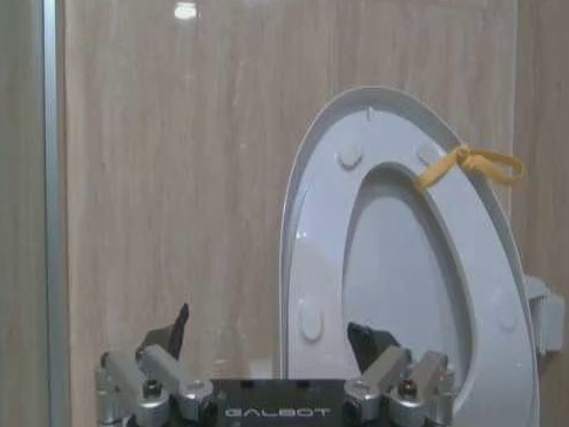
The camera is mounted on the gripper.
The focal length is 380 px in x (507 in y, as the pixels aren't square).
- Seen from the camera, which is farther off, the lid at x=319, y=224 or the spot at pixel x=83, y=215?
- The spot at pixel x=83, y=215.
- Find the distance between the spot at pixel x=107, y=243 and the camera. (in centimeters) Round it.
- 80 centimeters.
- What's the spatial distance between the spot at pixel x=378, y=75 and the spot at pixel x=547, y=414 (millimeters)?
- 714 millimeters.
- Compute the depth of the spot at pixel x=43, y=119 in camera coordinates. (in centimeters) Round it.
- 69 centimeters.
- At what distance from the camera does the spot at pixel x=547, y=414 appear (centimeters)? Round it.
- 93 centimeters.
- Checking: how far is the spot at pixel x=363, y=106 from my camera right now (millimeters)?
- 696 millimeters.
